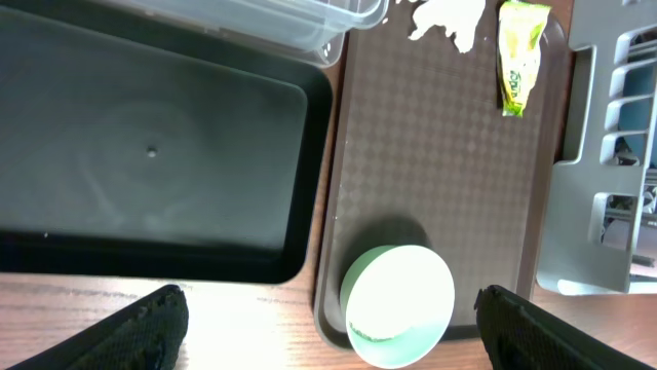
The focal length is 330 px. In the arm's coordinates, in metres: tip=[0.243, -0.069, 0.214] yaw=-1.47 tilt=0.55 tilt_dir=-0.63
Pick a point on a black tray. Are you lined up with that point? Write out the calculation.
Black tray: at (165, 122)
Going straight down, the gripper lands at: (236, 209)
Error right in the image ≈ -0.056 m
Error up in the image ≈ 0.074 m
Image right, in the arm's axes = (cos(yaw), sin(yaw)) = (cos(-1.47), sin(-1.47)) = (0.101, -0.995)
Image up, in the arm's axes = (-sin(yaw), cos(yaw)) = (0.995, 0.101)
Move = error right × image right + error up × image up = -0.056 × (0.101, -0.995) + 0.074 × (0.995, 0.101) = (0.068, 0.063) m
Target = tip + move = (0.243, -0.069) + (0.068, 0.063) = (0.311, -0.006) m
Length of the move = √(0.068² + 0.063²) = 0.093 m
Lined up (within 0.02 m)? 0.093 ≥ 0.02, so no
